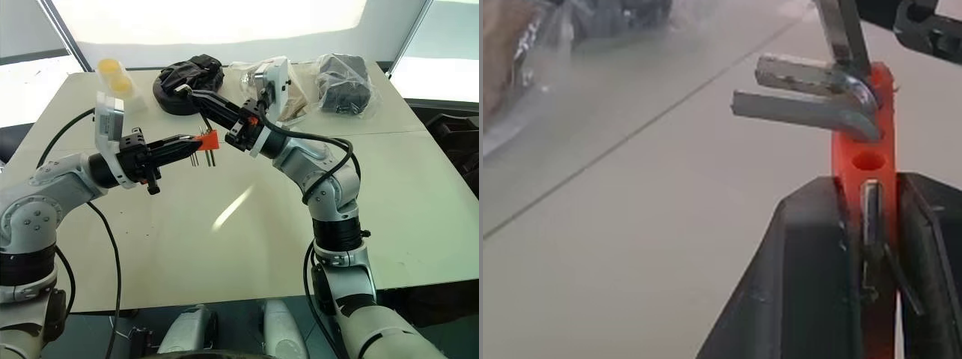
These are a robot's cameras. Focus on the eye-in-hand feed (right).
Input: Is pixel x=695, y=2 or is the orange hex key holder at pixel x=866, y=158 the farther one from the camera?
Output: Pixel x=695, y=2
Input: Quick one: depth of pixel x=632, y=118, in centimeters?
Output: 47.3 centimeters
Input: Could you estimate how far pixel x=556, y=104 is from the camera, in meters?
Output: 0.468 meters
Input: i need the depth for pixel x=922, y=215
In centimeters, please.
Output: 7.8 centimeters
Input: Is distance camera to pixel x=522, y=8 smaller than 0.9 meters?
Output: Yes
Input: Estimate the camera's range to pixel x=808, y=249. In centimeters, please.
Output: 7.4 centimeters
